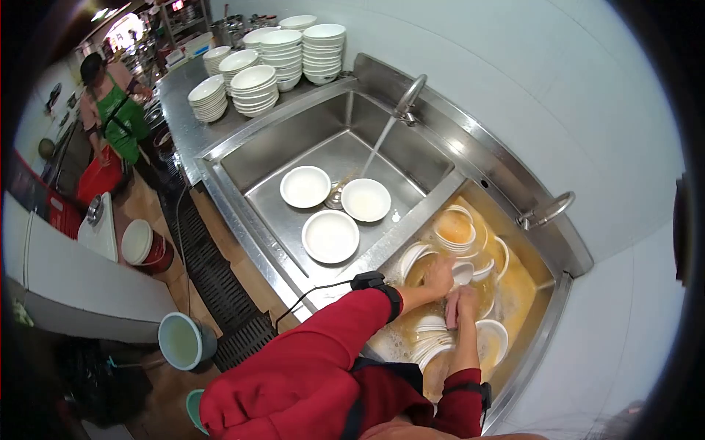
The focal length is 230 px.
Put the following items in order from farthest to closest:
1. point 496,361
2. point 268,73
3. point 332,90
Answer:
point 332,90, point 268,73, point 496,361

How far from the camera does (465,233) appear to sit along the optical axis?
2.176 ft

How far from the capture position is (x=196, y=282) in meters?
1.259

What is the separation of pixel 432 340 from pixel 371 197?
0.495m

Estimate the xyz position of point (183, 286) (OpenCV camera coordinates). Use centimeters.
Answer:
(-113.6, 40.1, 122.8)

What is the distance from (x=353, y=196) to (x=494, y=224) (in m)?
0.524

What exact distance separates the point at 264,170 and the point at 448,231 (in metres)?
0.704

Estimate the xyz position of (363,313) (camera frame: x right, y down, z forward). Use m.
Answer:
(0.024, 0.121, 0.308)

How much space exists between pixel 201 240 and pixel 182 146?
2.833 feet

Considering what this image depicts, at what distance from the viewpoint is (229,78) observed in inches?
26.91

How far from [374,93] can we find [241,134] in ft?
1.890

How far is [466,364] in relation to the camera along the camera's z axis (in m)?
0.371

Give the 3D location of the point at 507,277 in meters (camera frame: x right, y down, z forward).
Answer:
(0.545, 0.165, 0.612)

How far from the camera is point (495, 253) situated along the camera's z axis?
66.5 centimetres

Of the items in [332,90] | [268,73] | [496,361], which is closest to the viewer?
[496,361]

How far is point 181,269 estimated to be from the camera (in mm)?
1267

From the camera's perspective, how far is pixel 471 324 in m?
0.439

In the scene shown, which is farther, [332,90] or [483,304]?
[332,90]

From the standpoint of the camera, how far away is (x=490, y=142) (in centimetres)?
57.7

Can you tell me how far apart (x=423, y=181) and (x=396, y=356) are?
0.649 metres

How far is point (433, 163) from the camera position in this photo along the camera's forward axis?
29.83 inches

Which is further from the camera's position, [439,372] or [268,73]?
[268,73]
